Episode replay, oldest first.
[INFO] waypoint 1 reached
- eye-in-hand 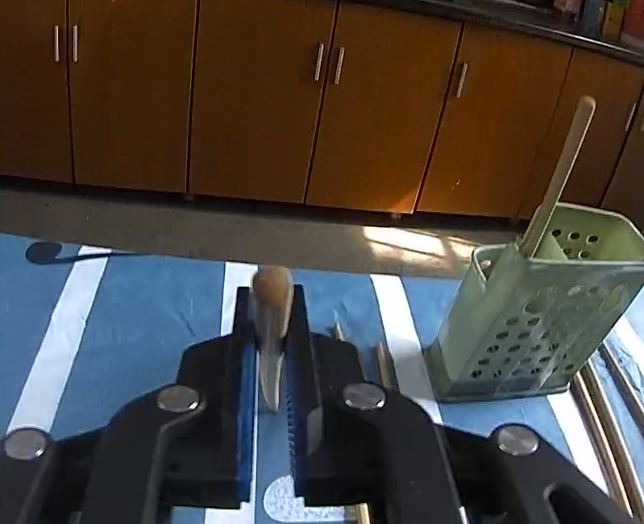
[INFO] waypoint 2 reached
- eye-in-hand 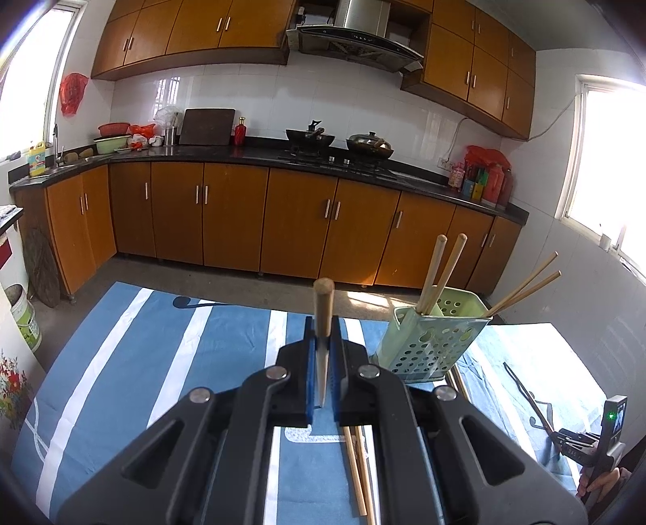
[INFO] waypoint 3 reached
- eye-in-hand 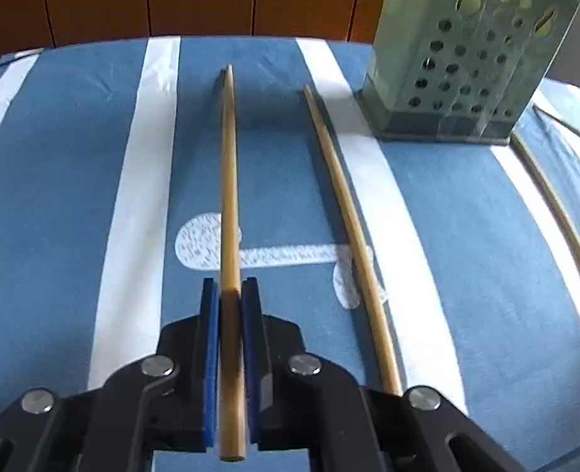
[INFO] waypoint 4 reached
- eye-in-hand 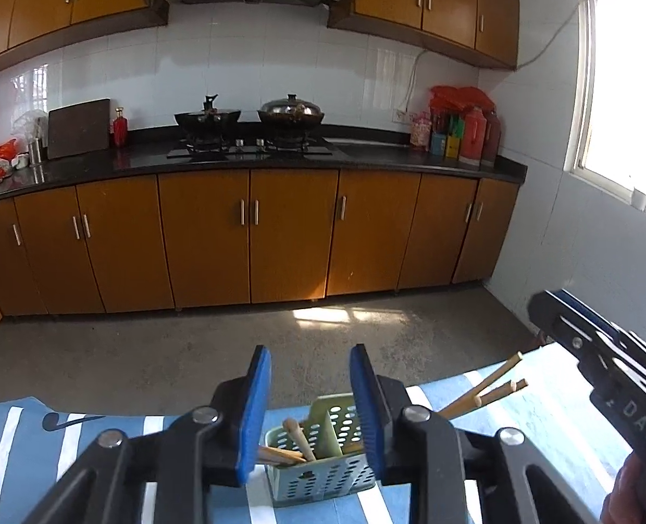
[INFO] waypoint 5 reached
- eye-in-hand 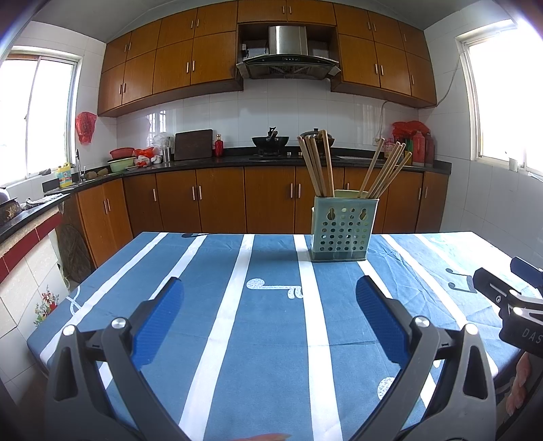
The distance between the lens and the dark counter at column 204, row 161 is 1.63 meters.
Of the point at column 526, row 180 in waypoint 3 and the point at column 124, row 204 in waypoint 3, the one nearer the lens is the point at column 124, row 204 in waypoint 3.
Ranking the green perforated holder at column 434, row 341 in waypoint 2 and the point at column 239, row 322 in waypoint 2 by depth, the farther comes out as the point at column 239, row 322 in waypoint 2.
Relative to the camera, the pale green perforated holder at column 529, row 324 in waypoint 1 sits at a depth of 0.31 meters.
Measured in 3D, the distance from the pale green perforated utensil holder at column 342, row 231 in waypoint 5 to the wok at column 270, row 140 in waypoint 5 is 1.33 meters.
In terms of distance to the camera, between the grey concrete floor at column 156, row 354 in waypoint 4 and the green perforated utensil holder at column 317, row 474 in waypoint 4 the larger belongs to the grey concrete floor.
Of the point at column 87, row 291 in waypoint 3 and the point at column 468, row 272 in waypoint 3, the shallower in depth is the point at column 87, row 291 in waypoint 3.
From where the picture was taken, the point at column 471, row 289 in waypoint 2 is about 1.77 meters away.
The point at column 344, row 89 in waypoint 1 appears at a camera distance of 1.38 meters.
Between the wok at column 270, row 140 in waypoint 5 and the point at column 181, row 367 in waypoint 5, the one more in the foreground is the point at column 181, row 367 in waypoint 5.
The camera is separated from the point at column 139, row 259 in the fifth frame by 0.43 meters.
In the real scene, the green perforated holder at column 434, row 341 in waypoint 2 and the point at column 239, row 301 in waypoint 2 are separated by 1.26 meters, point to point.
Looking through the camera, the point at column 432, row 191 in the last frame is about 1.50 meters away.
